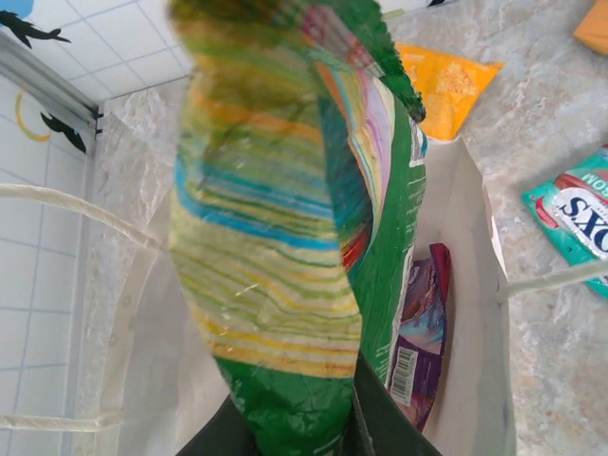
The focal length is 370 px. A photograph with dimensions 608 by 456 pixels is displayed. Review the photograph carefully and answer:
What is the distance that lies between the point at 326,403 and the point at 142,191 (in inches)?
20.10

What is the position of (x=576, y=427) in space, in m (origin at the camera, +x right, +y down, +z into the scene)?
(0.236, 0.170, 0.318)

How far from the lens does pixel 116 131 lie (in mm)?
560

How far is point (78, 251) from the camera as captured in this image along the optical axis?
1.834 ft

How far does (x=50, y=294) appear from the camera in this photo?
508 millimetres

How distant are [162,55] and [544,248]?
54.6 centimetres

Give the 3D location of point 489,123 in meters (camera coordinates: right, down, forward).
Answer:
(0.208, -0.118, 0.411)

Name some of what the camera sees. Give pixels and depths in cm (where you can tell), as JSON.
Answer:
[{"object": "green packet", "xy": [275, 237], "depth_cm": 5.9}, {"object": "purple packet", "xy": [423, 332]}]

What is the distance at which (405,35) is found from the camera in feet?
1.551

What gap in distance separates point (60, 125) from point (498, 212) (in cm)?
63.2

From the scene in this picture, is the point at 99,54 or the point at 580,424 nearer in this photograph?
the point at 580,424

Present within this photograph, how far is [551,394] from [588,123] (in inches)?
10.83

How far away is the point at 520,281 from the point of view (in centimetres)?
35.5

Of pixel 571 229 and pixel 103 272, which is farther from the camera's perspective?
pixel 103 272

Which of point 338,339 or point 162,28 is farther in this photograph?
point 162,28

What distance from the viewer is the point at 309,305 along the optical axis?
61 mm

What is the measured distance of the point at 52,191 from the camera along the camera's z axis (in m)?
0.534

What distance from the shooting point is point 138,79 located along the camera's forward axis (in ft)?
1.881
